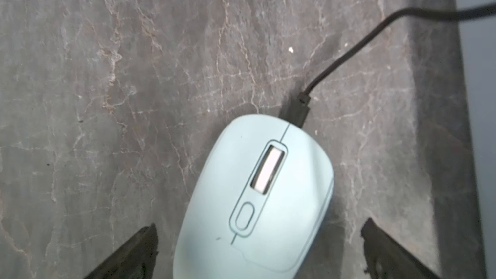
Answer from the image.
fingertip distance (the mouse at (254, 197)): 0.6 in
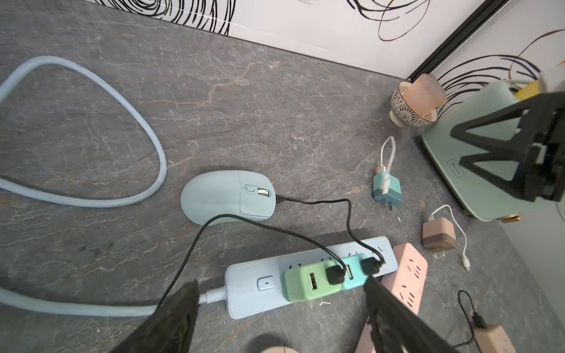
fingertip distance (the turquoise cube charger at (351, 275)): 4.8 in
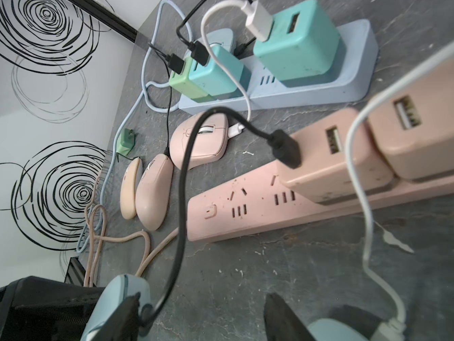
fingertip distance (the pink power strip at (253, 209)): 3.8 in
